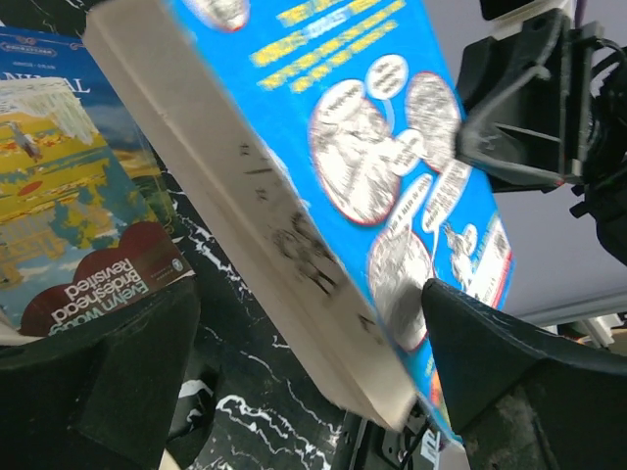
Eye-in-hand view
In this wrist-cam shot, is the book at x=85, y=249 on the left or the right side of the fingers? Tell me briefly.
Easy: left.
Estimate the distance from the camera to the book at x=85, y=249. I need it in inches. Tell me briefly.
About 10.9 inches from the camera.
